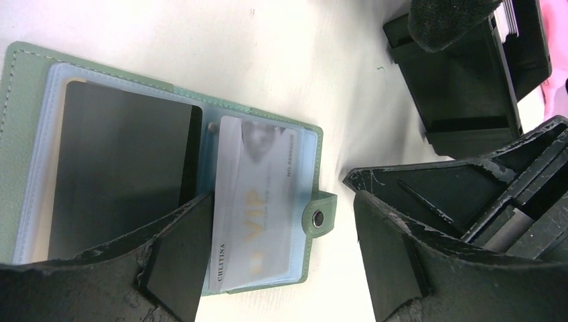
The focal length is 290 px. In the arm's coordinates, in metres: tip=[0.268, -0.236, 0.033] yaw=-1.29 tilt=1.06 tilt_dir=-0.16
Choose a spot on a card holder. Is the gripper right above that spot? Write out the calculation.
Card holder: pixel (30, 60)
Going straight down, the gripper lands at: (268, 196)
Offset right in the picture ≈ -0.102 m
Offset up in the picture ≈ 0.058 m
Picture right, in the arm's axes = (cos(yaw), sin(yaw)) = (cos(-1.29), sin(-1.29)) = (0.277, -0.961)
Picture up, in the arm's axes = (-sin(yaw), cos(yaw)) = (0.961, 0.277)
Move = offset right × picture right + offset up × picture up = -0.102 × (0.277, -0.961) + 0.058 × (0.961, 0.277) = (0.027, 0.114) m
Goal = tip + move = (0.268, -0.236) + (0.027, 0.114) = (0.295, -0.122) m
Length of the move = √(0.027² + 0.114²) = 0.117 m
Lined up (within 0.02 m)? 0.117 ≥ 0.02, so no
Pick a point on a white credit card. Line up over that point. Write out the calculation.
White credit card: pixel (255, 218)
Going straight down, the gripper lands at: (268, 196)
Offset right in the picture ≈ -0.008 m
Offset up in the picture ≈ -0.011 m
Picture right, in the arm's axes = (cos(yaw), sin(yaw)) = (cos(-1.29), sin(-1.29)) = (0.277, -0.961)
Picture up, in the arm's axes = (-sin(yaw), cos(yaw)) = (0.961, 0.277)
Move = offset right × picture right + offset up × picture up = -0.008 × (0.277, -0.961) + (-0.011) × (0.961, 0.277) = (-0.013, 0.005) m
Goal = tip + move = (0.268, -0.236) + (-0.013, 0.005) = (0.255, -0.231) m
Length of the move = √((-0.013)² + 0.005²) = 0.014 m
Lined up before the move (within 0.02 m)? 0.014 < 0.02, so yes
